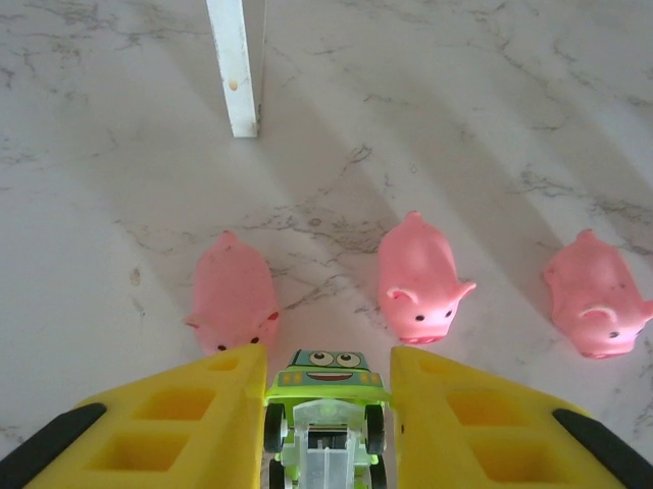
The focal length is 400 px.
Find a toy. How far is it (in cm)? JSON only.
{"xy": [599, 310], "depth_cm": 14.5}
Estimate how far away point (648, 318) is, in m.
0.148
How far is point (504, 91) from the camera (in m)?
0.224
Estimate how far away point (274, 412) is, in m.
0.087
